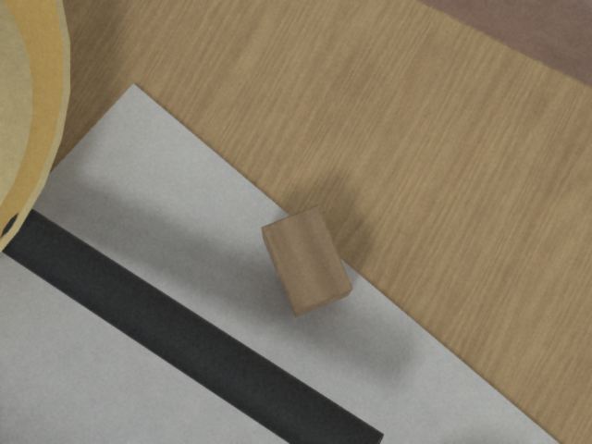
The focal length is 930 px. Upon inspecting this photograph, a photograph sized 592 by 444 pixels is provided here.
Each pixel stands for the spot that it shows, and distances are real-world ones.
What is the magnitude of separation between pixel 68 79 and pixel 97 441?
0.16m

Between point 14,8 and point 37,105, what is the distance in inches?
1.96

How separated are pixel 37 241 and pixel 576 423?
244mm

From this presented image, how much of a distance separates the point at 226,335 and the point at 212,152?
0.10 meters

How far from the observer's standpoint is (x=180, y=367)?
0.36 meters

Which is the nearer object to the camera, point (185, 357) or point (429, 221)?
point (185, 357)

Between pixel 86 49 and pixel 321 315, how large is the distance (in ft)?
0.55

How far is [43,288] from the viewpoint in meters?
0.42

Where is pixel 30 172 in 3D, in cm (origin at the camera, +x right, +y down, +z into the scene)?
(-11.4, -2.1, 39.9)

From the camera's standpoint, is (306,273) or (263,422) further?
(306,273)

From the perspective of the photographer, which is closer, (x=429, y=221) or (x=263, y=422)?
(x=263, y=422)

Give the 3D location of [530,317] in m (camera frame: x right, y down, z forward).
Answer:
(0.105, 0.043, 0.418)

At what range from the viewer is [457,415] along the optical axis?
0.41 meters

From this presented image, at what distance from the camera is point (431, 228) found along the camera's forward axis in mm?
425

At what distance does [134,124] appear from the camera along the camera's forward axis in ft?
1.41

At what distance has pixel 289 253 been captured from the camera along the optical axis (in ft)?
1.26

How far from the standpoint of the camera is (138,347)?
1.350 ft

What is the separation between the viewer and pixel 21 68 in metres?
0.43

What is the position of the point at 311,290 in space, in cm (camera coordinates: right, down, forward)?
(0.6, 2.8, 38.3)

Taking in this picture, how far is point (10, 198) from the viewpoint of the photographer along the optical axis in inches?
16.15

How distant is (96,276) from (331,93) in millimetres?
143

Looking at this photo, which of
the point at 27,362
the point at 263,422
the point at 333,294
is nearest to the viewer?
the point at 263,422

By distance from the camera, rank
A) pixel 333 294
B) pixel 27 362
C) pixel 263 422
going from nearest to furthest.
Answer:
pixel 263 422 < pixel 333 294 < pixel 27 362
